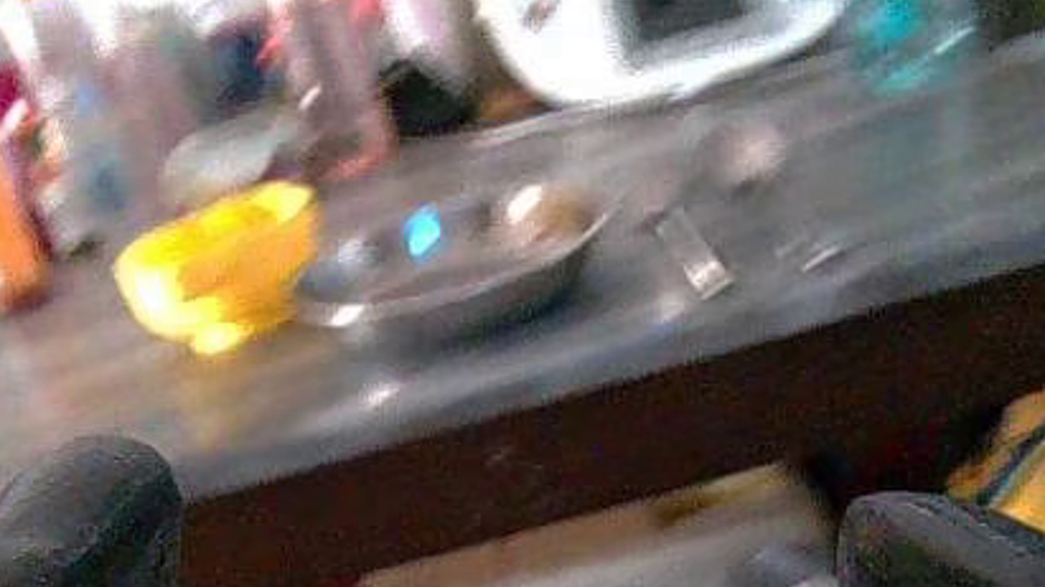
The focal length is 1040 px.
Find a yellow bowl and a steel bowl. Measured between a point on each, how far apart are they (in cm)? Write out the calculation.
Yellow bowl: at (204, 280), depth ≈ 50.6 cm
Steel bowl: at (466, 290), depth ≈ 43.6 cm
Gap across the image ≈ 12.8 cm
Depth gap = 50.6 − 43.6 = 7.0 cm
Straight-line distance = √(gap across the image² + depth gap²) = √(12.8² + 7.0²) = 14.6 cm
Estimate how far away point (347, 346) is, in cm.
49.6
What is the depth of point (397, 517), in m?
0.470
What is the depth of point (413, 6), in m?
0.940
